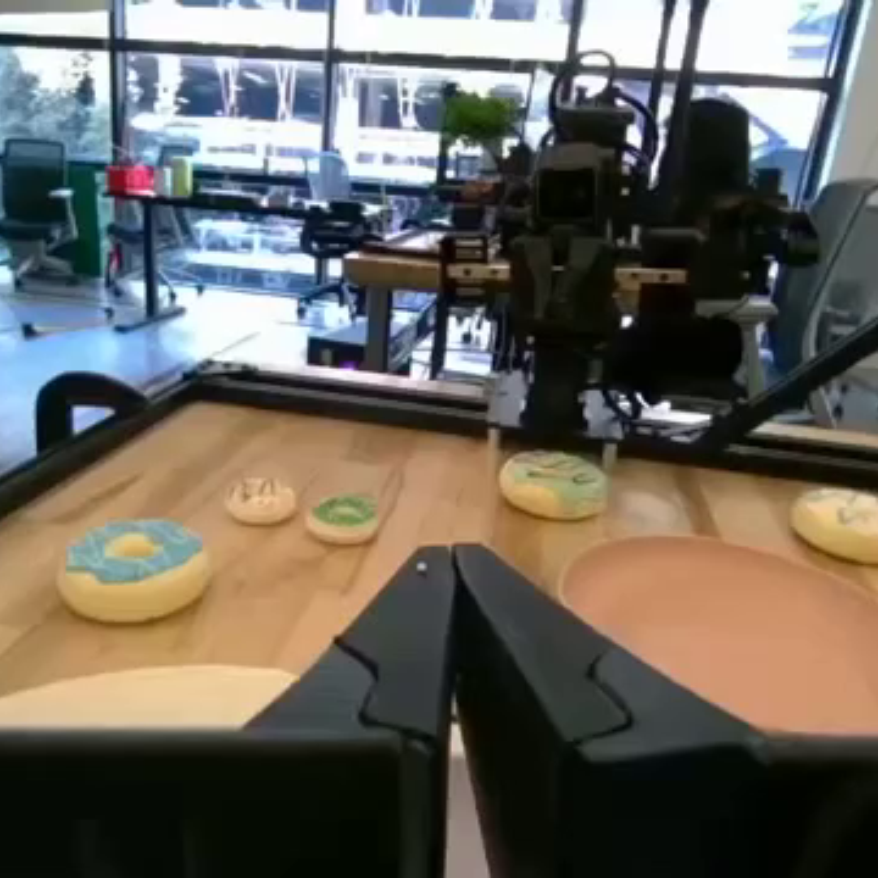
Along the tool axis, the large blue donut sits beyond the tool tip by 287 millimeters.
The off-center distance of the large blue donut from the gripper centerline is 172 millimeters to the left.
